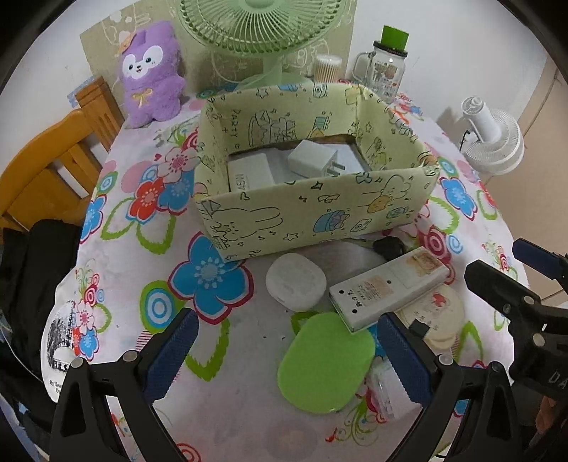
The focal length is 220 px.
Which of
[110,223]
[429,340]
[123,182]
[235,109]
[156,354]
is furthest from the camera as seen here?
[123,182]

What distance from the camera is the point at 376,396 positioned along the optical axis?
142 mm

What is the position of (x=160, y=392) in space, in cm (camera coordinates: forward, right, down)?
(6.0, -4.9, 5.6)

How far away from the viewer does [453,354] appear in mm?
167

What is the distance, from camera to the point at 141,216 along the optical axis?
231 millimetres

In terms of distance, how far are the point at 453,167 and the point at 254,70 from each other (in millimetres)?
459

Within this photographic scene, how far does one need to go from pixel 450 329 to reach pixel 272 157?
10.77 inches

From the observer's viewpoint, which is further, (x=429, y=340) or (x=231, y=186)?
(x=231, y=186)

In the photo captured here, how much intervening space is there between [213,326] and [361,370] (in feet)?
0.455

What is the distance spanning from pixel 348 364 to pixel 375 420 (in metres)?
0.071

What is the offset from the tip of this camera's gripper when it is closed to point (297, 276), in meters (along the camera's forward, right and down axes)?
(0.057, 0.010, -0.010)

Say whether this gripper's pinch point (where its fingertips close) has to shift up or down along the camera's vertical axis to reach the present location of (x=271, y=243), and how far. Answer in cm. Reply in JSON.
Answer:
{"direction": "up", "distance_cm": 3.8}

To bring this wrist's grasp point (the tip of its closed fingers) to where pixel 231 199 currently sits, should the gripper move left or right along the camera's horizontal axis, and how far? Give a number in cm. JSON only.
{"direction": "left", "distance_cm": 3.2}

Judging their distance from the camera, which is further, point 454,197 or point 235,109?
point 454,197

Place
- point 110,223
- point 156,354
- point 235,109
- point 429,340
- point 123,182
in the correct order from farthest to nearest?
point 123,182 > point 110,223 > point 235,109 > point 429,340 > point 156,354

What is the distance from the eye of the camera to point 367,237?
0.223 m

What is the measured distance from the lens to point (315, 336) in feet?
0.577

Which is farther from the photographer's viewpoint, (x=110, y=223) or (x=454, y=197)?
(x=454, y=197)

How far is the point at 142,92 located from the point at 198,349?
0.422 meters

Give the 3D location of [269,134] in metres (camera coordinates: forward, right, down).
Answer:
(0.237, -0.020, -0.136)

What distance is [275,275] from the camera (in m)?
0.188

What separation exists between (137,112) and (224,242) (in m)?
0.367

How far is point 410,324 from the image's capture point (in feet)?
0.526

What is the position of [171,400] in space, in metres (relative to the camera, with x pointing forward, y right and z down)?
(0.148, -0.109, 0.144)

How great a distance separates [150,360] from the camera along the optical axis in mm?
63

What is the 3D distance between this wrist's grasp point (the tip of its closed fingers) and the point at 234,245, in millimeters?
71

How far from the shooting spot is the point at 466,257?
0.216 meters
